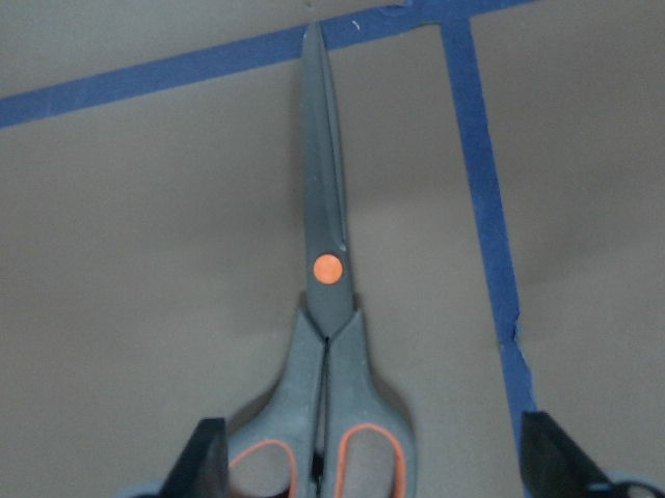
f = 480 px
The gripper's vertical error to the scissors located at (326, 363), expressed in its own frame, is 0.016 m up.
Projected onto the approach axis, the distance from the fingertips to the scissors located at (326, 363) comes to 0.013 m.
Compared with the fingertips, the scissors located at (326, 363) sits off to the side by 0.015 m to the left.
